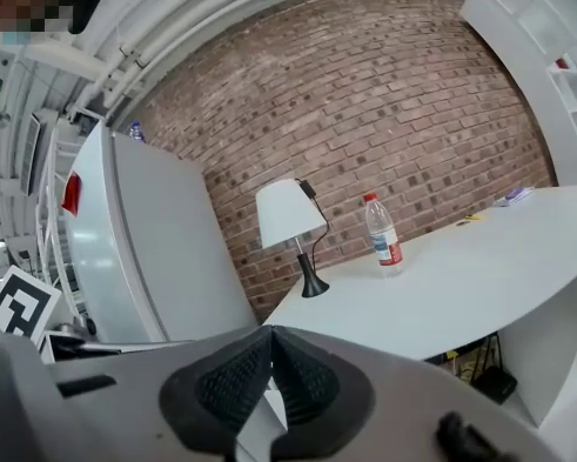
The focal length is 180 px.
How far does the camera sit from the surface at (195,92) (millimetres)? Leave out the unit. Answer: 945
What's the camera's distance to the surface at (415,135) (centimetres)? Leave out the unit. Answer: 71.4
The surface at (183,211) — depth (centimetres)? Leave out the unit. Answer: 66.5
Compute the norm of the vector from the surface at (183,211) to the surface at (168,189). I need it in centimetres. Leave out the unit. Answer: 10.7
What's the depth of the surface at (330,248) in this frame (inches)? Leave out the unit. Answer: 33.0
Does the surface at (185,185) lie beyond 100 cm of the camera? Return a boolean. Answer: false
